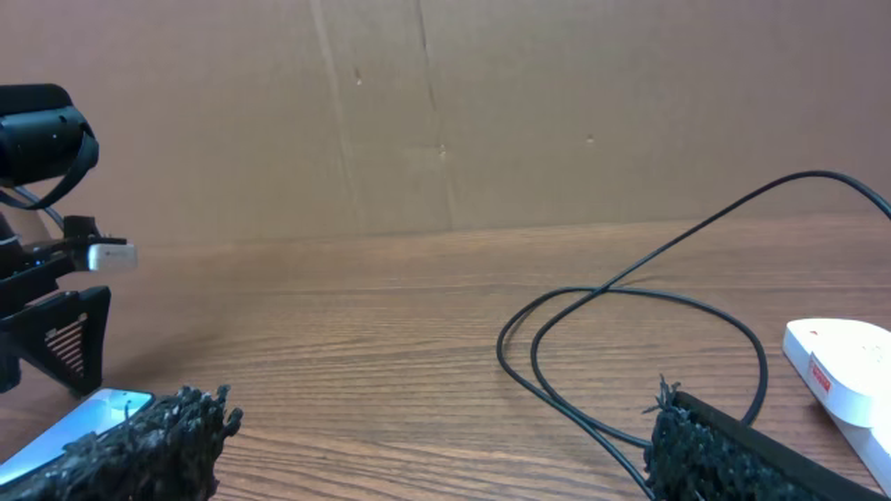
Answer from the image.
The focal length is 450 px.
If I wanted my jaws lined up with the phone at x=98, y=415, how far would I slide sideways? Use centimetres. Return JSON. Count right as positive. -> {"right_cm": -30.7}
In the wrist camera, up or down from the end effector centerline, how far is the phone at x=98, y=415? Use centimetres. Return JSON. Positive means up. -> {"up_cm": -23.0}
